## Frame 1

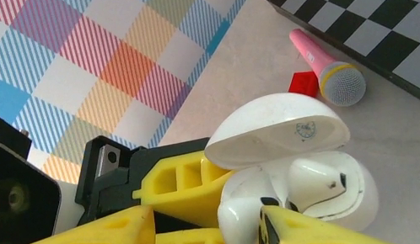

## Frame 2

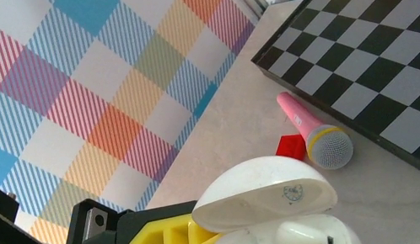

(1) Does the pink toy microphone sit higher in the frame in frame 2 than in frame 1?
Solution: no
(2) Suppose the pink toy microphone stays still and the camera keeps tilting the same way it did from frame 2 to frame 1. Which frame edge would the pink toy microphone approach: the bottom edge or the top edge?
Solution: the top edge
